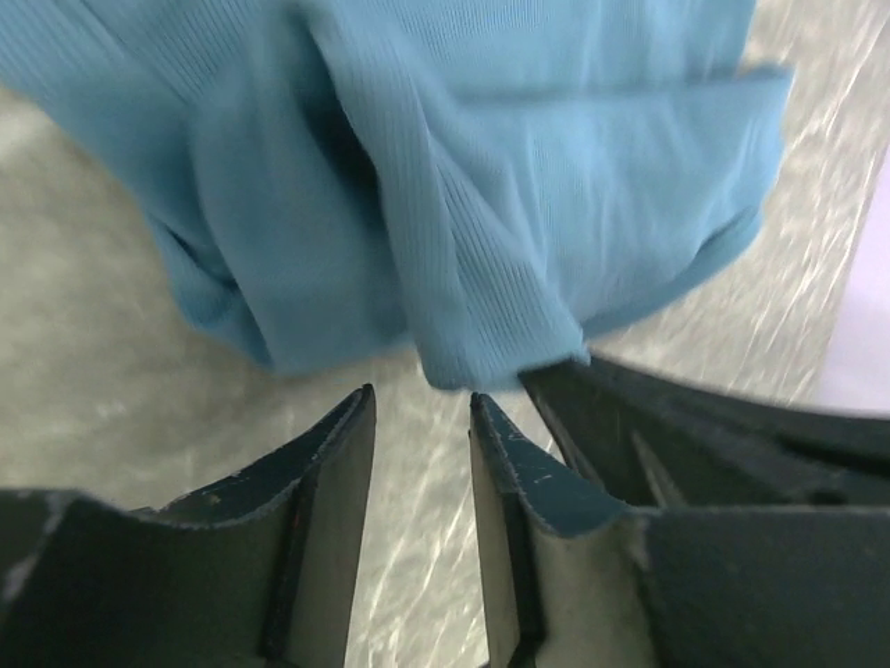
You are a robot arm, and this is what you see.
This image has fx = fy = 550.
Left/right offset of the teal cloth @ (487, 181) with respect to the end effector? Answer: 0.7 in to the right
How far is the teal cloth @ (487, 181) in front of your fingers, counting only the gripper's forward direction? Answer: 1.9 in
